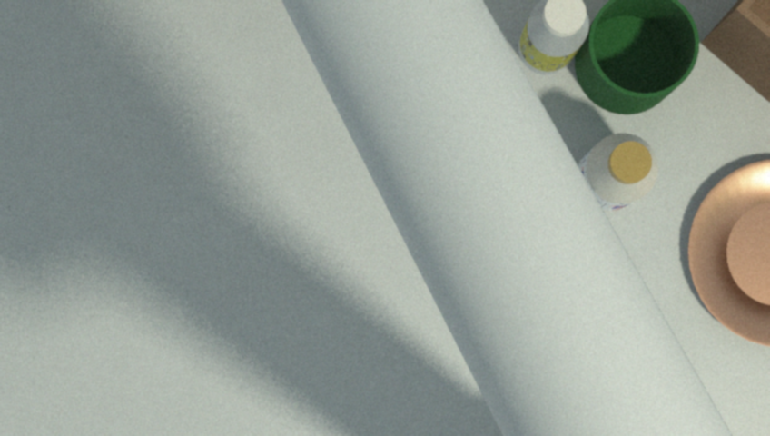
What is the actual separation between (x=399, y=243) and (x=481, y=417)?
151 mm

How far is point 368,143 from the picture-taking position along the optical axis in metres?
0.594

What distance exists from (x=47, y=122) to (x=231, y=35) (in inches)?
6.38

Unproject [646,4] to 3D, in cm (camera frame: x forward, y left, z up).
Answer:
(113.6, -20.2, 16.5)

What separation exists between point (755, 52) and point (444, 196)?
609 millimetres

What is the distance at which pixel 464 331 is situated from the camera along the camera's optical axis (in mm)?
562

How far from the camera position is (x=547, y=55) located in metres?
1.107

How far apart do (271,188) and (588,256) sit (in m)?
0.644

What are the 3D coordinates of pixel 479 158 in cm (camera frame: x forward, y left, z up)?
(56.3, -3.6, 2.3)

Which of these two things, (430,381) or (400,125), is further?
(430,381)

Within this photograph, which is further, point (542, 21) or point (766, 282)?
point (766, 282)

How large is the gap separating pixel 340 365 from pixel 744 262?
0.329 meters

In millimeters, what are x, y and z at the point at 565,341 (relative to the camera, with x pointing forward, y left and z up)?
(534, -66, -45)

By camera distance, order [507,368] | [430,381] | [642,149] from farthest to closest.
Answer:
[430,381] → [642,149] → [507,368]

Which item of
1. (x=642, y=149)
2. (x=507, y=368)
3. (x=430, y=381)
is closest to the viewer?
(x=507, y=368)

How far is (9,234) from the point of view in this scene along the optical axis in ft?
3.827

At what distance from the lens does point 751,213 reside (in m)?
1.165

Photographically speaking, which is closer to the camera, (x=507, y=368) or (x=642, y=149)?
(x=507, y=368)

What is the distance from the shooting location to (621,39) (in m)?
1.177

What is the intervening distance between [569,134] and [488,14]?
570mm

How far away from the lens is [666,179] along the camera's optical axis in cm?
117.2

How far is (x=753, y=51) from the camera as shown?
1.108 m

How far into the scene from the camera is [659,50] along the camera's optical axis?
1.176m
